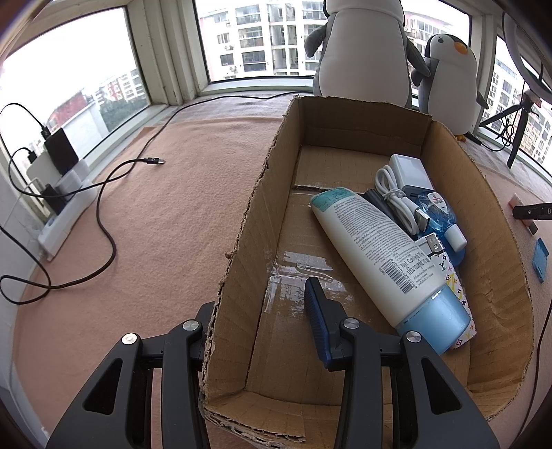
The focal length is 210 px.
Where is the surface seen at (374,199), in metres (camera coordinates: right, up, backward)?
(0.082, 0.025, -0.155)

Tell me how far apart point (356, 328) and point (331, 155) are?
187 mm

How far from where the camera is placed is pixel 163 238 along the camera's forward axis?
0.559ft

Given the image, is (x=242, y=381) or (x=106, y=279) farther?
(x=106, y=279)

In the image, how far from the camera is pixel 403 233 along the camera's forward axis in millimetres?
116

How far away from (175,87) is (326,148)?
42.3cm

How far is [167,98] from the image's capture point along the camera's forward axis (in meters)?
0.403

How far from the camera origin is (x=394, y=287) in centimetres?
9.4

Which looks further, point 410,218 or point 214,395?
point 410,218

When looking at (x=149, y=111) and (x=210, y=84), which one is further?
(x=210, y=84)

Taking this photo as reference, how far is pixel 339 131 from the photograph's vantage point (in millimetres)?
210

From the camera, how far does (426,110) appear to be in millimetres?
269

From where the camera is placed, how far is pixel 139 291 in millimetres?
140

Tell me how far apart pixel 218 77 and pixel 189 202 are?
0.435 metres

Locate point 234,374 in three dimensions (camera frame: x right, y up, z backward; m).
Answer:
(-0.017, -0.065, -0.079)

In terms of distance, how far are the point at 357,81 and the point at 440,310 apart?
1.063 feet

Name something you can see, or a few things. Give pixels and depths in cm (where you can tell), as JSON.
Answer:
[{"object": "small blue bottle", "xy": [443, 221], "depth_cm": 11.8}, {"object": "white power strip", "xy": [66, 214]}, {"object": "cardboard box", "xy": [493, 249]}, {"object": "blue cap", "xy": [435, 319], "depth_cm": 7.5}]

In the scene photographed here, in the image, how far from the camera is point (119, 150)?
305 millimetres
